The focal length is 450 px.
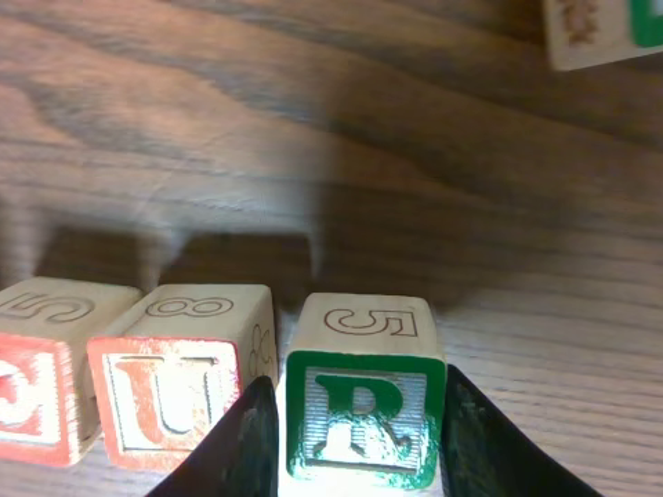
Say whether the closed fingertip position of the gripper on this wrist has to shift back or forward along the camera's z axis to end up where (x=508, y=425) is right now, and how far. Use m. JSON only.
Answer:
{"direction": "back", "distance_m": 0.028}

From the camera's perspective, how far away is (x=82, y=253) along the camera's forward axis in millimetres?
115

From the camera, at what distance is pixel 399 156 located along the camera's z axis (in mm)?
102

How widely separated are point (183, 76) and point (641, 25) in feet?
0.289

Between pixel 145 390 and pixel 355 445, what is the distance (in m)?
0.042

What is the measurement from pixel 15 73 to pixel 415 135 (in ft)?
0.306

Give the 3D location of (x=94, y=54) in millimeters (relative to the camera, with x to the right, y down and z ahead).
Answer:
(-54, -44, 102)

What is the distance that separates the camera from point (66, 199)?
0.366 feet

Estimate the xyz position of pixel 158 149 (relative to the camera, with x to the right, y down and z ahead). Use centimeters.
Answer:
(-4.1, -2.3, 10.6)

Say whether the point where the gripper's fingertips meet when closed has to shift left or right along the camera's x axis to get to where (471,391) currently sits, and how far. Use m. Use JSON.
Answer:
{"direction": "right", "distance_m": 0.023}

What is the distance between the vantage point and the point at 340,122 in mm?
101

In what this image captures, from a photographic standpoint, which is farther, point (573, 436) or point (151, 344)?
point (573, 436)

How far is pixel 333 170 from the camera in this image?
0.104m

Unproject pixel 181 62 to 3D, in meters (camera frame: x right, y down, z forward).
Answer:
(-0.034, -0.042, 0.101)

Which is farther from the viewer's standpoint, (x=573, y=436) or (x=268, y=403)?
(x=573, y=436)

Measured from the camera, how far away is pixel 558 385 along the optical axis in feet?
0.372

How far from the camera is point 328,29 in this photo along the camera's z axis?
0.097 meters

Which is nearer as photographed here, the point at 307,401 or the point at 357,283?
the point at 307,401

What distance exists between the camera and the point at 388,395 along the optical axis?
0.270 feet

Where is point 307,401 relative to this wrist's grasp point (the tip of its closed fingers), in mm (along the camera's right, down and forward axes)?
(-7, -6, -12)

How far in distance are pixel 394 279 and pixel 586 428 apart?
2.59 inches

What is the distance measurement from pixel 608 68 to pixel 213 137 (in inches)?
3.48

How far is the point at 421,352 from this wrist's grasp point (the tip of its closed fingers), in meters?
0.024

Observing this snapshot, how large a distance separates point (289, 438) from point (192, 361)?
2.4 centimetres

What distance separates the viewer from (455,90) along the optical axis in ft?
0.320
